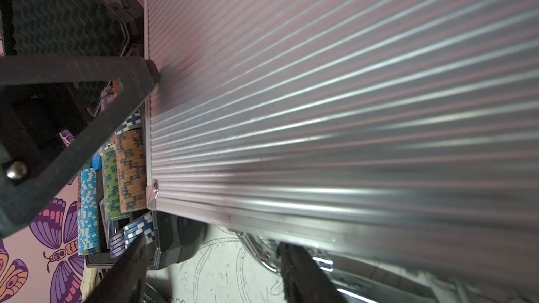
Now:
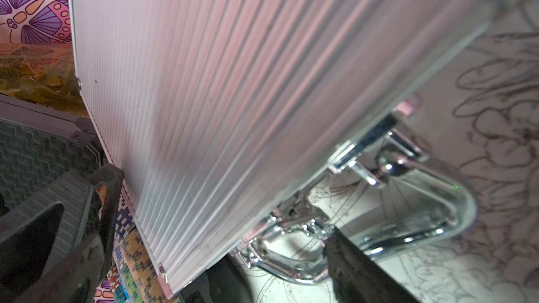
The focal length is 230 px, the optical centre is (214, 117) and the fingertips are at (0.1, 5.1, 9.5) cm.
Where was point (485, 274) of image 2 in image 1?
out of view
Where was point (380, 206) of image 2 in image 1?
[373, 267]
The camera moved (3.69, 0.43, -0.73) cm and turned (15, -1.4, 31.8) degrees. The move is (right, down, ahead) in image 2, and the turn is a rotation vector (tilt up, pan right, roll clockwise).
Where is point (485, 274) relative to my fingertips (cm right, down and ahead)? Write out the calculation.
Match in image 1: out of view, so can't triangulate
Depth ≈ 8.0 cm
Right of the camera ≈ 9.4 cm
Down from the camera ≈ 5.1 cm
From the fingertips = (right, down, depth) - fingertips = (9.4, 5.1, 8.0) - (0.1, 5.1, 9.5) = (9.3, 0.0, -1.5) cm
Would the fingertips close on that exact spot? no
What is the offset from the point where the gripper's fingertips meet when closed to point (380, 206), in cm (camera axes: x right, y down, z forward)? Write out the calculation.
Match in image 1: (373, 267)
Lens distortion: small, but non-square pixels can throw off triangulation
Depth ≈ 10.1 cm
Right of the camera ≈ 7.4 cm
Down from the camera ≈ 3.7 cm
From the fingertips = (right, down, depth) - fingertips = (7.4, 3.7, 10.1) - (0.1, 5.1, 9.5) = (7.3, -1.4, 0.6) cm
Would the fingertips close on that exact spot? no
